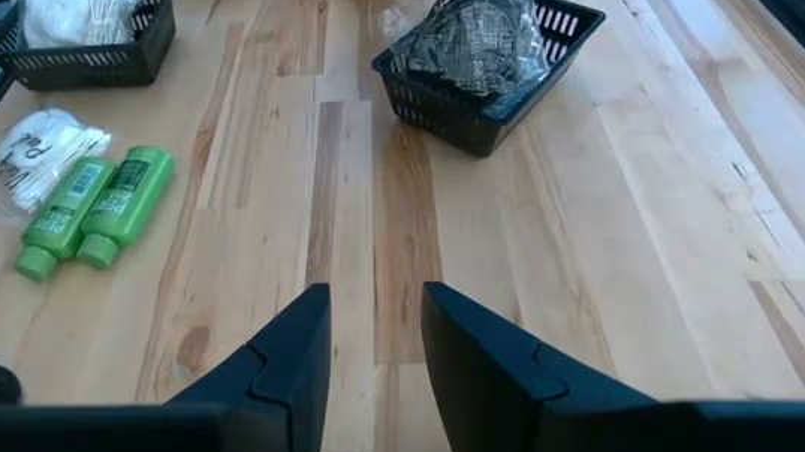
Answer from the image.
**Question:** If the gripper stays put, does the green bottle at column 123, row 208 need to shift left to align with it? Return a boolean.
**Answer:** False

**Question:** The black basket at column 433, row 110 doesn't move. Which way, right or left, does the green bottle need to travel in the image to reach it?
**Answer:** right

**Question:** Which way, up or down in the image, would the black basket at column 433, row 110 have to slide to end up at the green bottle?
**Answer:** down

